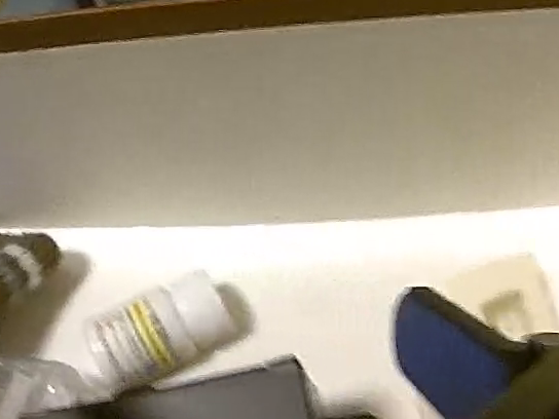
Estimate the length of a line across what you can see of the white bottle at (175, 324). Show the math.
Physical span ≈ 5.0 cm
Edge pixels: (92, 363), (227, 301)
Span in pixels = √((227 − 92)² + (363 − 301)²) = 149 px
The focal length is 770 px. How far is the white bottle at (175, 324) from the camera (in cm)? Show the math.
Distance = focal length × physical span / span in pixels = 770 × 5.0 / 149 = 25.8 cm
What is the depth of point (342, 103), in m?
0.229
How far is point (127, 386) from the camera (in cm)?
24.5
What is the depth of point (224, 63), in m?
0.222
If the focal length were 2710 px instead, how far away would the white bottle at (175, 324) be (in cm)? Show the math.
Distance = focal length × physical span / span in pixels = 2710 × 5.0 / 149 = 90.9 cm
